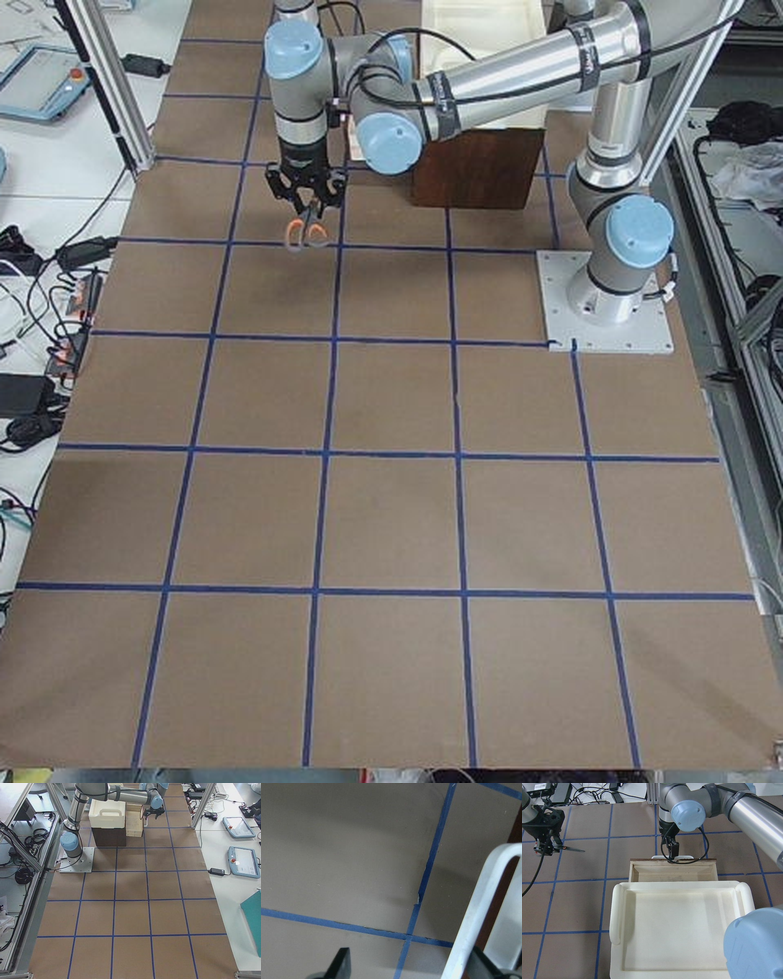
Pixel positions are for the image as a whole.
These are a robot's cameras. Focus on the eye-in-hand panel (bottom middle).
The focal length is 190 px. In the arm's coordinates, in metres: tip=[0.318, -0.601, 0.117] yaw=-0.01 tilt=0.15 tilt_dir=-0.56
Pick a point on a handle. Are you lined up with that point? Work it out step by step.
Handle: at (481, 905)
Going straight down, the gripper lands at: (390, 907)
Gap right in the image: about 0.055 m
Gap up in the image: about 0.043 m
Image right, in the arm's axes = (cos(yaw), sin(yaw)) = (cos(-0.01), sin(-0.01)) = (1.000, -0.010)
Image up, in the arm's axes = (-sin(yaw), cos(yaw)) = (0.010, 1.000)
Move = gap right * image right + gap up * image up = 0.055 * (1.000, -0.010) + 0.043 * (0.010, 1.000) = (0.055, 0.042) m
Goal = tip + move = (0.318, -0.601) + (0.055, 0.042) = (0.373, -0.559) m
Distance to move = sqrt(0.055^2 + 0.042^2) = 0.069 m
Lined up (within 0.02 m)? 0.069 >= 0.02, so no
